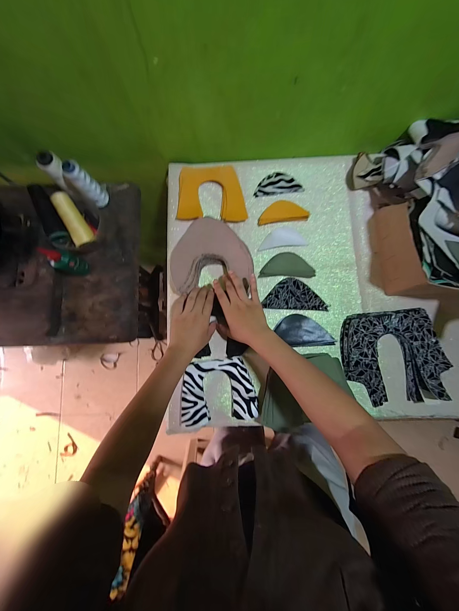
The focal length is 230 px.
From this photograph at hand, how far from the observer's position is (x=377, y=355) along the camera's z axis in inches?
18.65

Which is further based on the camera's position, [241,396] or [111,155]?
[111,155]

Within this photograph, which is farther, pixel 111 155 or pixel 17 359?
pixel 17 359

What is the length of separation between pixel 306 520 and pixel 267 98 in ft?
2.02

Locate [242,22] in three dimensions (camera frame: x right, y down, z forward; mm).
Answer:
(18, -394, 320)

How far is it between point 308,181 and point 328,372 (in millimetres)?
433

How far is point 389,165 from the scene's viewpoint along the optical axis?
0.46 m

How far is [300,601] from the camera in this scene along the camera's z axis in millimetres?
159

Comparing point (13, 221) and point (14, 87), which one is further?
point (13, 221)

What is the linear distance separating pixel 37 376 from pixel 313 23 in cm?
159.9

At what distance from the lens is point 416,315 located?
1.560 feet

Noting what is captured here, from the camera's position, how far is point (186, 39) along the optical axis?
0.33 m

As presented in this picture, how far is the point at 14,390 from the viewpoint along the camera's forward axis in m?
1.19

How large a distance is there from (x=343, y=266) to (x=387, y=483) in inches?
16.01

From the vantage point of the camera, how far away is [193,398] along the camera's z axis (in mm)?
473

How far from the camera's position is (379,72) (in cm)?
38.6

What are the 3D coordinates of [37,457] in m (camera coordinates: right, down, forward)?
(-0.968, 0.763, 1.156)

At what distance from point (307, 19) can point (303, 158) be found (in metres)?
0.25

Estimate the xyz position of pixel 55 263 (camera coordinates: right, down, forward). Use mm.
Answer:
(-354, -85, 467)

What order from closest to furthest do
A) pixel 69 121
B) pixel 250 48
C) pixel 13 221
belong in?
1. pixel 250 48
2. pixel 69 121
3. pixel 13 221

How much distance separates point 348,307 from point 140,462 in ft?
1.58

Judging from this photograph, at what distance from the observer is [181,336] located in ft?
1.38

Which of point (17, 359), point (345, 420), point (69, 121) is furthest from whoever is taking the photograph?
point (17, 359)
